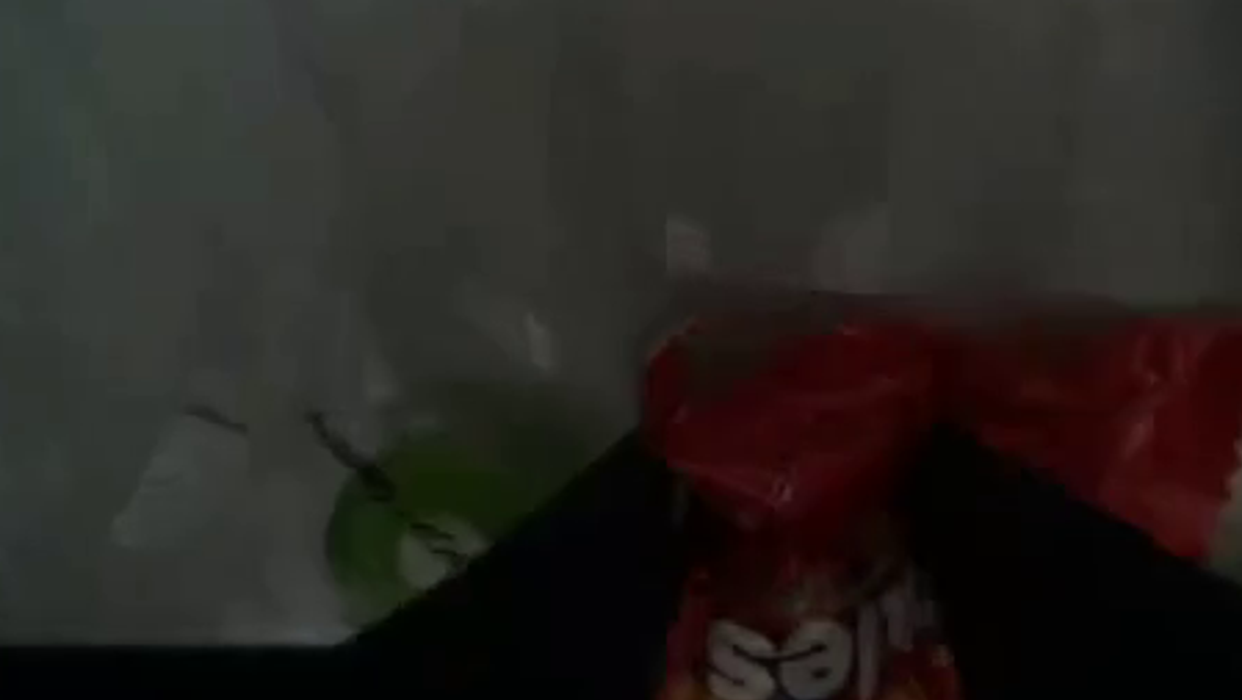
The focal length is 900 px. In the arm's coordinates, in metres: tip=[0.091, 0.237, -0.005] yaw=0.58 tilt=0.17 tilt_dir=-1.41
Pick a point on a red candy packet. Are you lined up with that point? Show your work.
Red candy packet: pixel (800, 551)
Where the gripper would land: (802, 458)
Gap right in the image ~ -0.001 m
Gap up in the image ~ 0.003 m
Image right, in the arm's axes = (cos(yaw), sin(yaw)) = (cos(0.58), sin(0.58)) = (0.836, 0.548)
Image up, in the arm's axes = (-sin(yaw), cos(yaw)) = (-0.548, 0.836)
Move = gap right * image right + gap up * image up = -0.001 * (0.836, 0.548) + 0.003 * (-0.548, 0.836) = (-0.002, 0.002) m
New position = tip + move = (0.091, 0.237) + (-0.002, 0.002) = (0.089, 0.239) m
Distance to move = sqrt((-0.002)**2 + 0.002**2) = 0.003 m
Lined up (within 0.02 m)? 0.003 < 0.02, so yes
